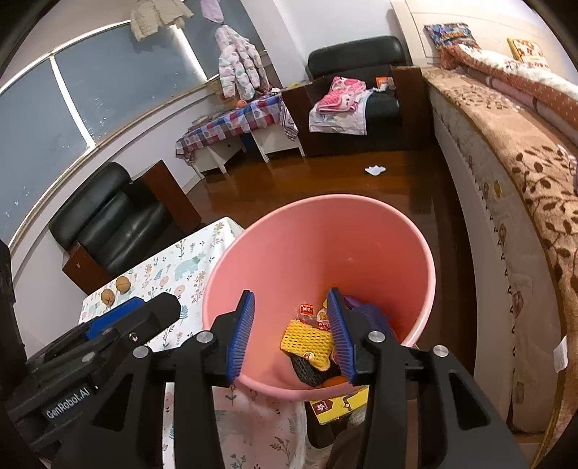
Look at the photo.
The spot at pixel [110, 173] sits deeper in the scene than the spot at pixel [418, 71], by 44.8 centimeters.
The straight-line distance between the spot at pixel [418, 71] and the spot at pixel [360, 186] is 77.2 centimeters.
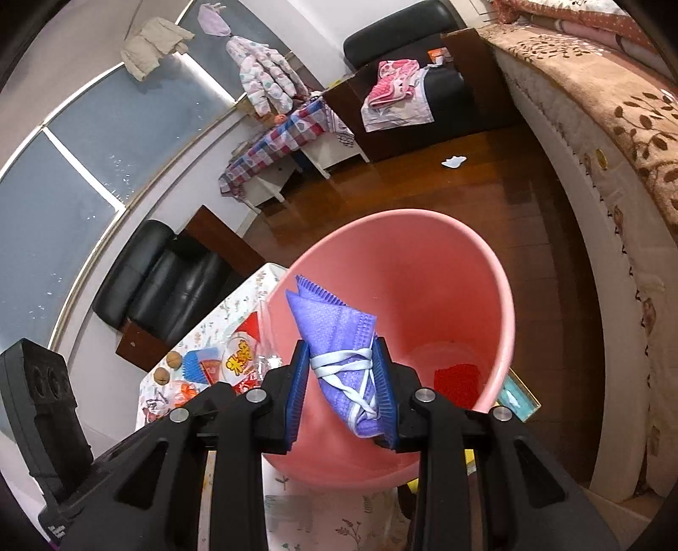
The spot at pixel [171, 281] sits deeper in the scene than the spot at pixel [444, 173], by 36.5 centimeters.
The straight-line distance between the spot at pixel [444, 173] and the spot at pixel [406, 98] is 41.4 centimeters.
